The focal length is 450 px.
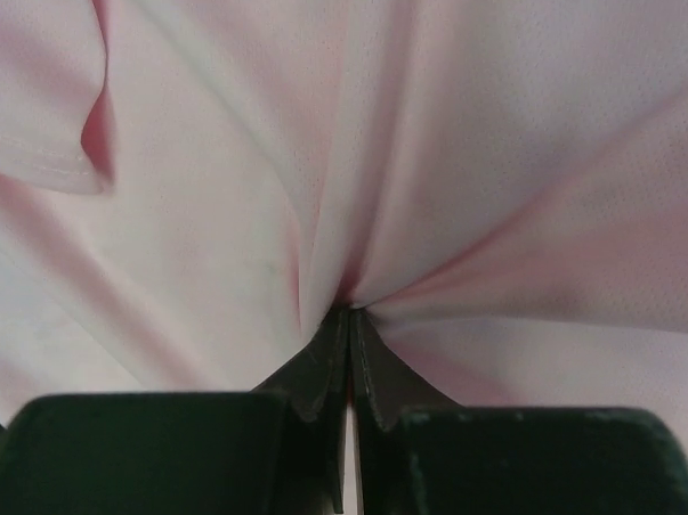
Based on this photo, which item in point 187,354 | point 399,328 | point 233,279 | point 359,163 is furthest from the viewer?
point 187,354

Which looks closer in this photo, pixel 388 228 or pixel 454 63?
pixel 454 63

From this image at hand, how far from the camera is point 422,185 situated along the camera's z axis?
0.416ft

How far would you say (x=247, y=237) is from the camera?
159 millimetres

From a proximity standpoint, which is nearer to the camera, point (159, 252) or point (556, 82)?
point (556, 82)

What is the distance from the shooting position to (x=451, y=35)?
0.354ft

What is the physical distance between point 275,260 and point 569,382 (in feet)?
0.344

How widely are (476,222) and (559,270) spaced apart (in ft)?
0.089

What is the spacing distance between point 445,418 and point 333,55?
109 mm

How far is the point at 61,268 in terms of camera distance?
0.599 ft

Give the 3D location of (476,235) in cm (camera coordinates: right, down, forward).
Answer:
(3.8, -0.6, 12.8)

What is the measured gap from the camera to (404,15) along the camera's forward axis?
4.23 inches

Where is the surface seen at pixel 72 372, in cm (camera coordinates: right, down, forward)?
(-12.7, 5.4, 20.9)

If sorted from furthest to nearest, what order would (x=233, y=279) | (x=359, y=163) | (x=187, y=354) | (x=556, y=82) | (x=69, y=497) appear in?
(x=187, y=354), (x=233, y=279), (x=359, y=163), (x=556, y=82), (x=69, y=497)

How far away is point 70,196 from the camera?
0.171 meters

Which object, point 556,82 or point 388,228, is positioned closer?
point 556,82

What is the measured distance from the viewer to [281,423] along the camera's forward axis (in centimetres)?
3.9

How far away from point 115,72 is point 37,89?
0.030 meters

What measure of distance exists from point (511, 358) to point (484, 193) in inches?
2.15

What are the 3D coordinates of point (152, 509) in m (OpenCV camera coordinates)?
(-0.013, 0.017, 0.029)

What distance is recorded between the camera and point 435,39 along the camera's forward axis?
109 mm

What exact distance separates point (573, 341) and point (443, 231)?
5.2 cm

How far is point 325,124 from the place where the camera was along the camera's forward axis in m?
0.130
